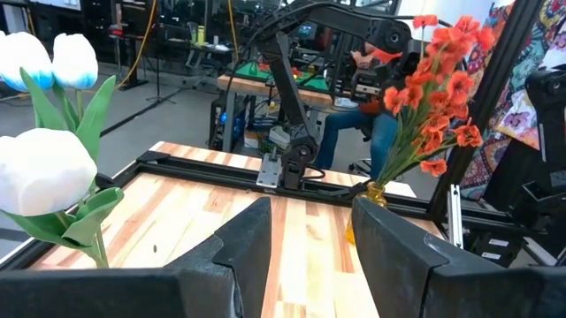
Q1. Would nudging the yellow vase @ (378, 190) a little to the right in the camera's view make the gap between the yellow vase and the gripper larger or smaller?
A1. larger

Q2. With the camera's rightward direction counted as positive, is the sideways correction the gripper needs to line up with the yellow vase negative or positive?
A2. positive

